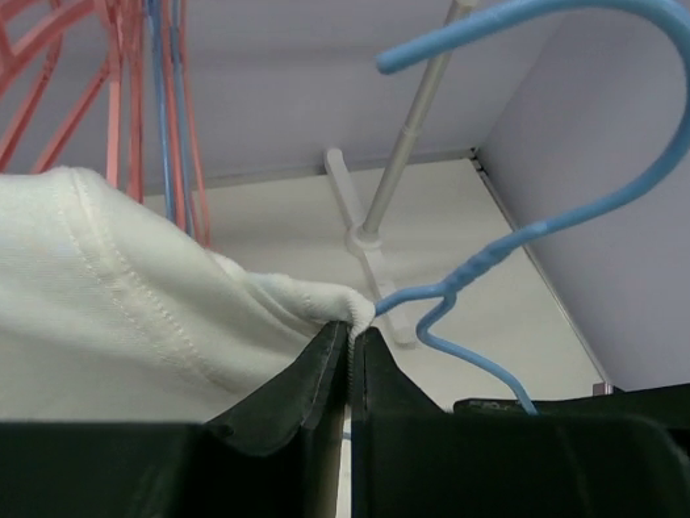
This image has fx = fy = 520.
Could you estimate how far the spot at (105,285) is from the camera? Give it in cm. Answer: About 17.0 cm.
Could you estimate how far the spot at (292,201) is from the camera? Give it in cm. Answer: About 85.3 cm.
Could you estimate how far the spot at (519,47) is from the camera? Give it in cm. Answer: About 85.4 cm.
